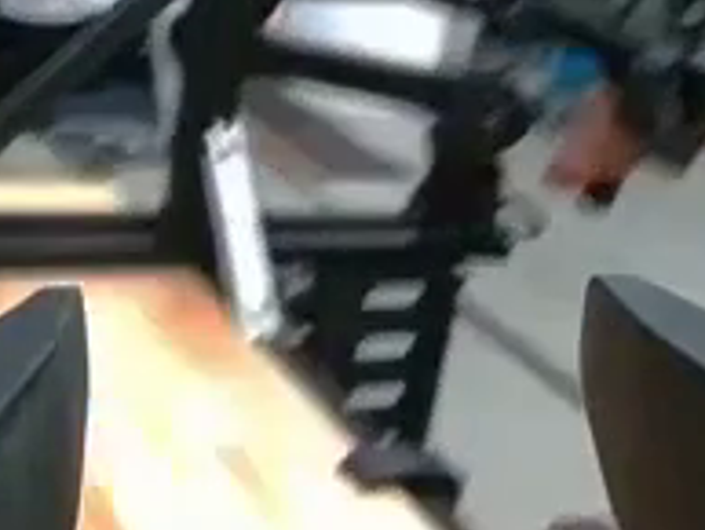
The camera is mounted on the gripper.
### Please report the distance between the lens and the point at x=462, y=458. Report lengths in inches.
105.5 in, roughly.

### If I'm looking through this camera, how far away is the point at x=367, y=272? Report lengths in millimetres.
It's roughly 937 mm from the lens.

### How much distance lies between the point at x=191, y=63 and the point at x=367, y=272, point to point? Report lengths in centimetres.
Just about 22.8 cm.

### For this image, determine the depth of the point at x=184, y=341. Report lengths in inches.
About 29.3 in.

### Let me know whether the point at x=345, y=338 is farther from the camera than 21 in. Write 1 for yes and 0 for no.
1

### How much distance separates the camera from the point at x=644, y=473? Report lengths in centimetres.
The point at x=644, y=473 sits about 9.8 cm away.

